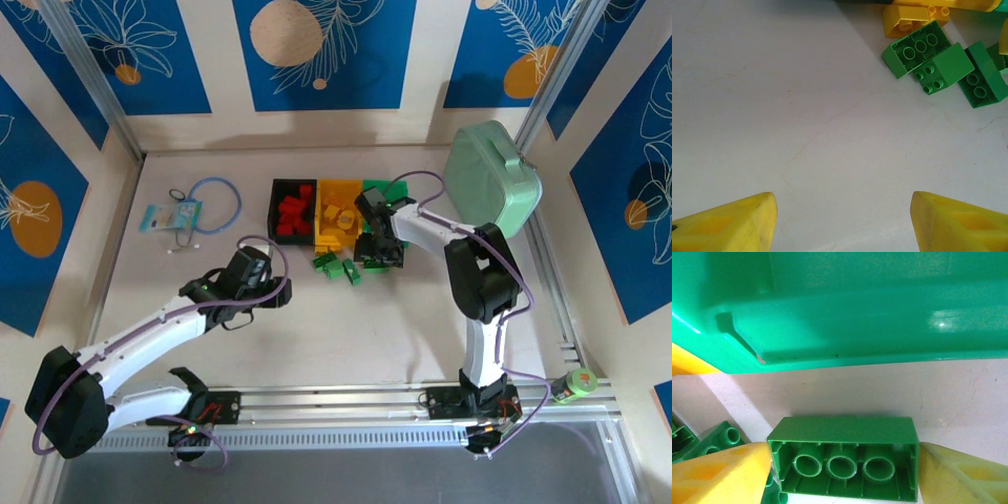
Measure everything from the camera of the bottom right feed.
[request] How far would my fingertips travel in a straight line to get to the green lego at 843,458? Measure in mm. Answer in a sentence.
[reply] The gap from the gripper tips to the green lego at 843,458 is around 7 millimetres.
